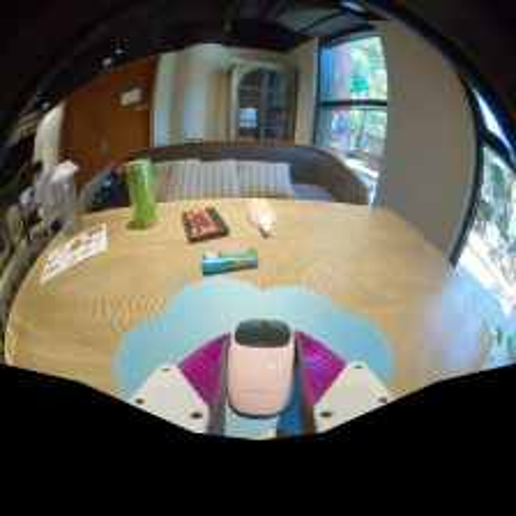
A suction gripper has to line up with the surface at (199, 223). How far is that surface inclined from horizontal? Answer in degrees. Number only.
1
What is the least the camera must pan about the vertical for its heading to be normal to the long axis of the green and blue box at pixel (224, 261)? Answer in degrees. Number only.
17
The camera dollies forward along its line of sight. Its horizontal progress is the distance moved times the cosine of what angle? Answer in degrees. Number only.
36
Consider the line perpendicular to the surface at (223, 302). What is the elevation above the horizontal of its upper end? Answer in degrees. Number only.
89
